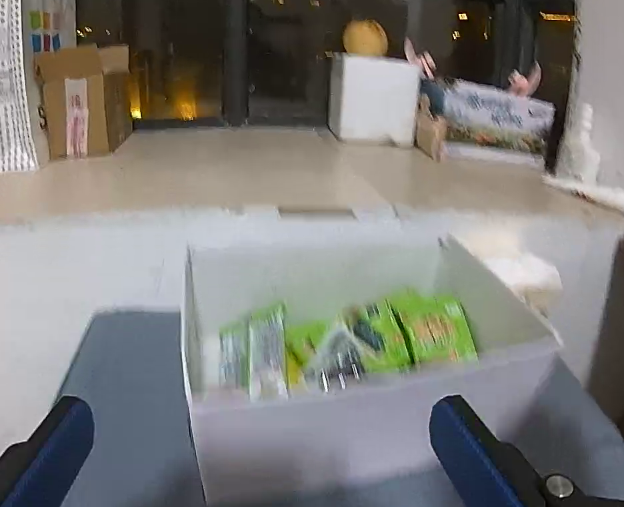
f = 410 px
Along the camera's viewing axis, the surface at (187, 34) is 0.824 meters out.
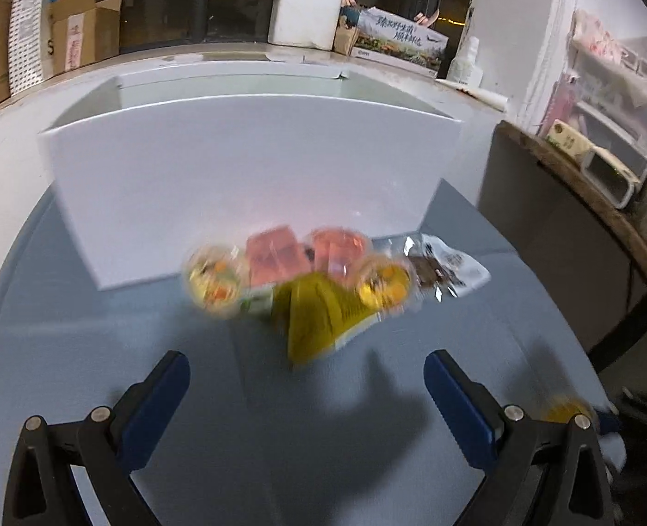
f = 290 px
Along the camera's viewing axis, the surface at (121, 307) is 0.153 meters out.
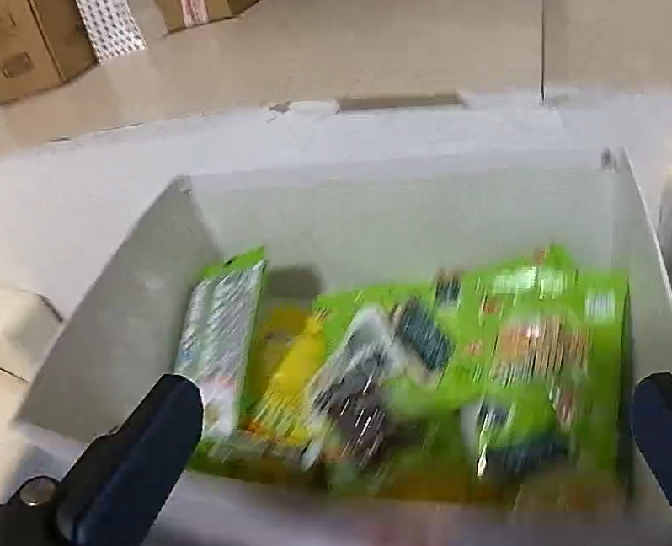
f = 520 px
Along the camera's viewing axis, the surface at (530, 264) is 0.271 meters out.
